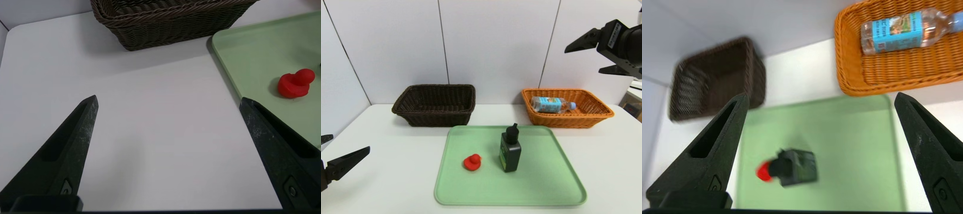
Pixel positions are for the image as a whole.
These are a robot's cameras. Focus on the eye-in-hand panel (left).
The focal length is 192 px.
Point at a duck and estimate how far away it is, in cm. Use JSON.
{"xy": [295, 84], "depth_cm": 30.4}
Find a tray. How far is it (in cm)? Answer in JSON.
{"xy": [262, 53], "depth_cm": 36.9}
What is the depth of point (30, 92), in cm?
35.2
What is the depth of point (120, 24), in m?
0.296
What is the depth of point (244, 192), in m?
0.253
